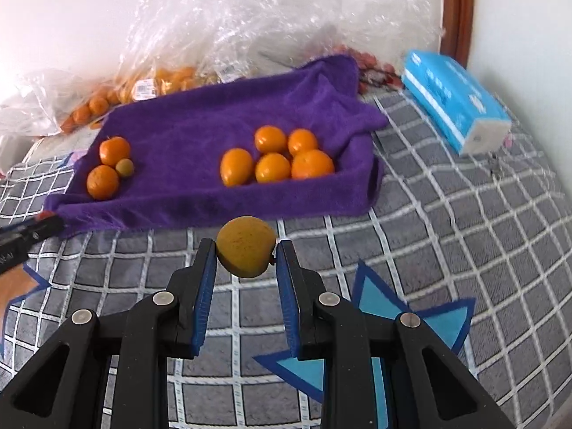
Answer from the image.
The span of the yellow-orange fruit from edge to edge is 2.5cm.
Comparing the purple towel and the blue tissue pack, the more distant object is the purple towel.
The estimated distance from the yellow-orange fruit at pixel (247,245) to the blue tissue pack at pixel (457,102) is 28.4cm.
